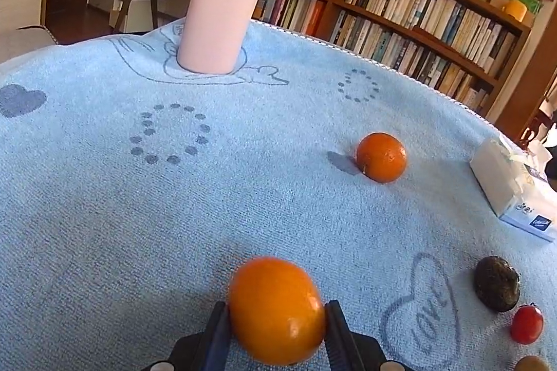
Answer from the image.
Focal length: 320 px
The distance from the camera to the dark brown fruit is 17.0 centimeters.
Of the red cherry tomato and the large orange, the one sitting further away is the red cherry tomato.
Checking the tissue pack against the blue towel, the farther from the camera turns out to be the tissue pack.
